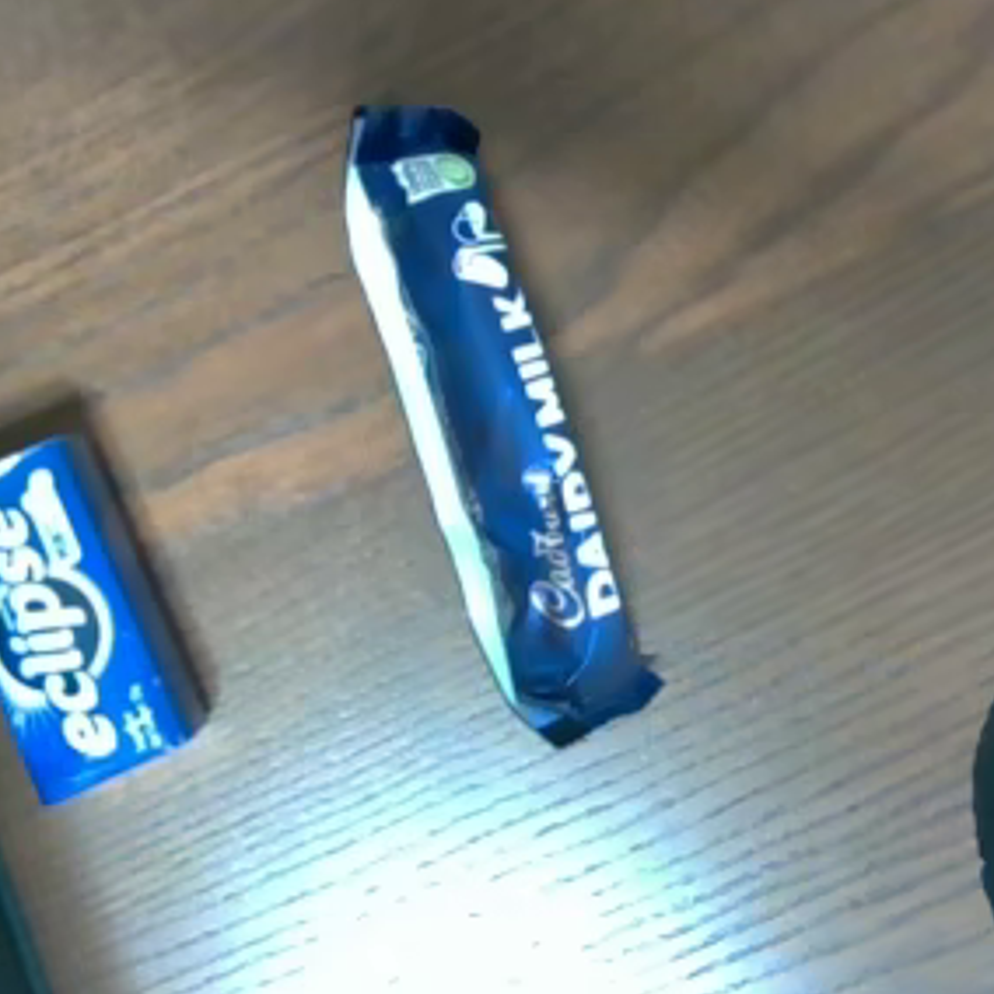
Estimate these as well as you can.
<question>Tell me the actual length of the small blue packet located at (481, 400). Give it in millimetres. Just the number.</question>
<answer>146</answer>
<question>will need to grip the small blue packet located at (481, 400), how wide is it
Give it in millimetres. Just the number.</question>
<answer>35</answer>
<question>From the camera, how far is the small blue packet located at (481, 400), in millimetres? Just the number.</question>
<answer>250</answer>
